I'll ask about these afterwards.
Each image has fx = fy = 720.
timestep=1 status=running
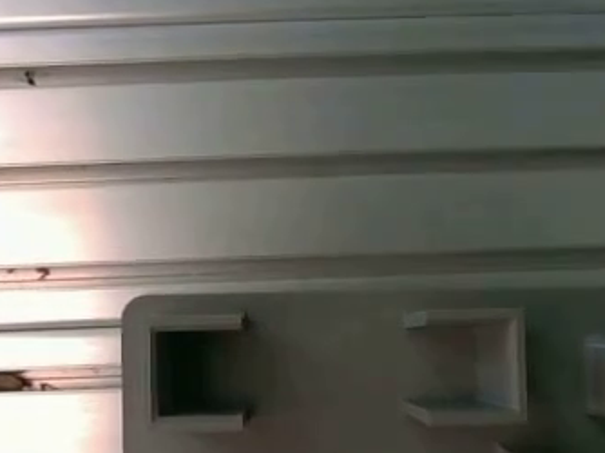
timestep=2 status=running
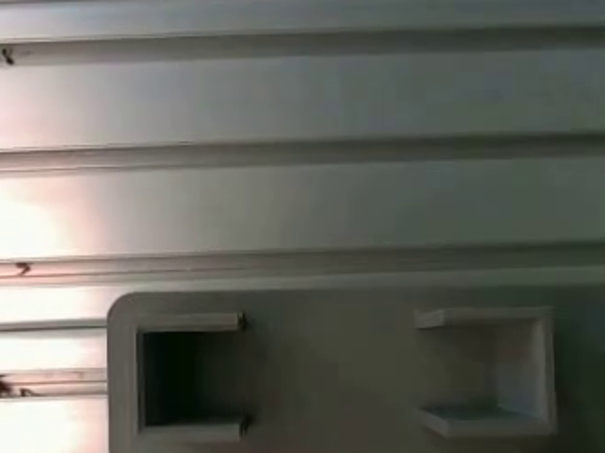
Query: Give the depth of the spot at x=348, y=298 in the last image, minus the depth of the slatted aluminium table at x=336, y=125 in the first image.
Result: -3.9 centimeters
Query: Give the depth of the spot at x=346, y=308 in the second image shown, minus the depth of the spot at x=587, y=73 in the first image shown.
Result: -4.7 centimeters
